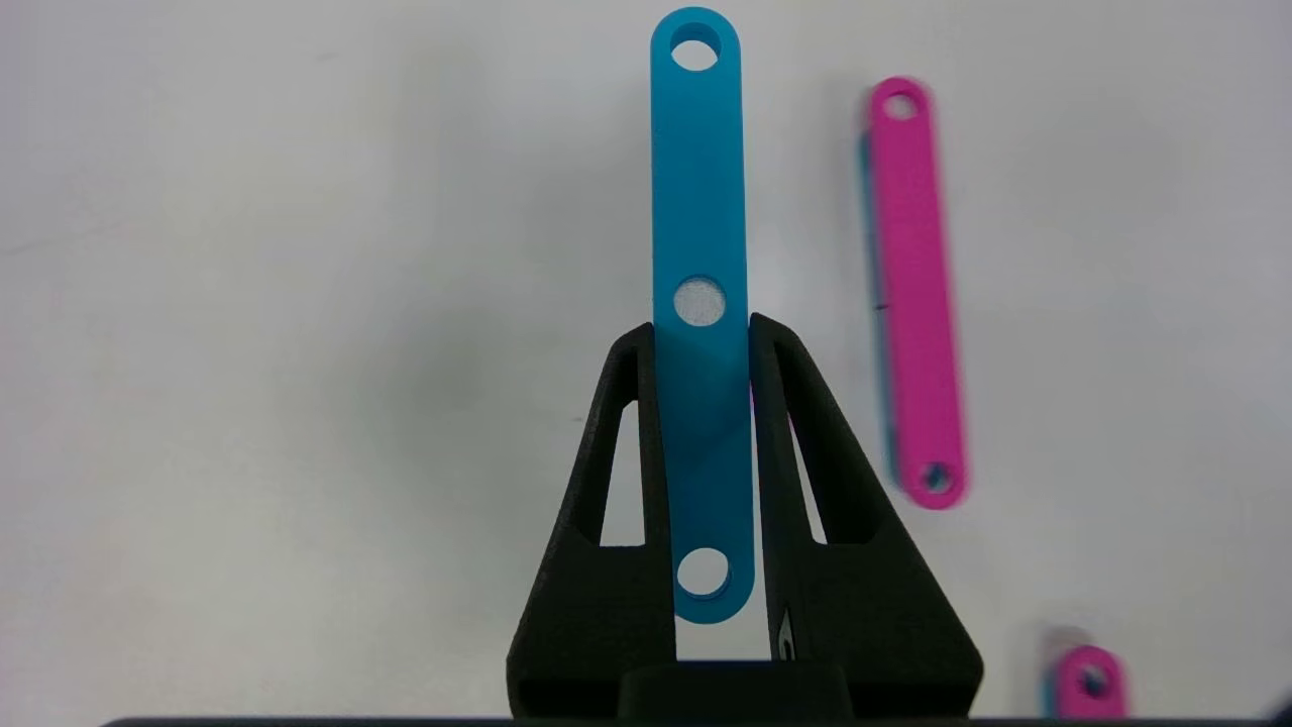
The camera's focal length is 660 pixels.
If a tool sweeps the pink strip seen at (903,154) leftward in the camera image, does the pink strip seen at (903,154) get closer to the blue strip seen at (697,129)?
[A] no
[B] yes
[B]
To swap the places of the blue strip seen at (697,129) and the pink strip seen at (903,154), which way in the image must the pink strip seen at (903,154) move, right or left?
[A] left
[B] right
[A]
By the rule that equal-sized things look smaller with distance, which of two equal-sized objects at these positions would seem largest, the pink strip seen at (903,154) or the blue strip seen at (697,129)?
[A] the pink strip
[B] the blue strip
[B]
